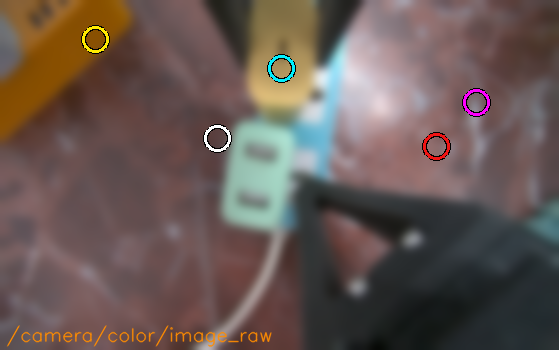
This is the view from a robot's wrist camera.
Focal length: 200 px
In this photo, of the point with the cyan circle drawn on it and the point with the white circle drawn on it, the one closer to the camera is the point with the cyan circle drawn on it.
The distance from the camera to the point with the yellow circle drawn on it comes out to 14.8 cm.
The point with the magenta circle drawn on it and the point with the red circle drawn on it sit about 4.3 cm from each other.
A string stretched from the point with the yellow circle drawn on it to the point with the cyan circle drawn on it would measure 16.6 cm.
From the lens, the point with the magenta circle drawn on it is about 14.8 cm away.
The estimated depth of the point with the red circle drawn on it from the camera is 15.0 cm.
